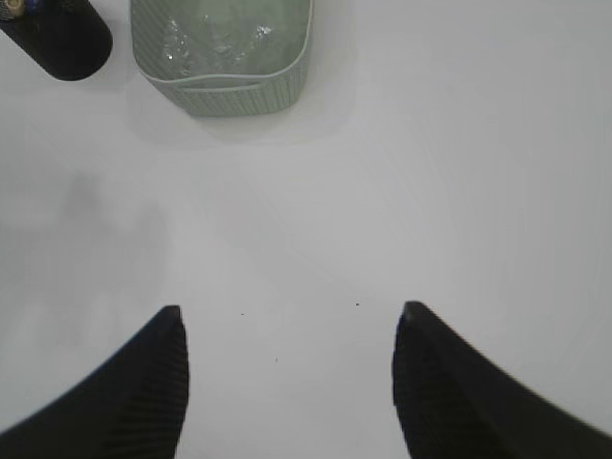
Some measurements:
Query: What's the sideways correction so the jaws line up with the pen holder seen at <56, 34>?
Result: 202mm left
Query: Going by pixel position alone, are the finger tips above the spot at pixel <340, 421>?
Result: yes
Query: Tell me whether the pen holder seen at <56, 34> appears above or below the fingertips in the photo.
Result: above
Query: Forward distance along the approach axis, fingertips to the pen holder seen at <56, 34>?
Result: 397mm
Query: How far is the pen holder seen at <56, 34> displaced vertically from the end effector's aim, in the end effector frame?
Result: 27mm up
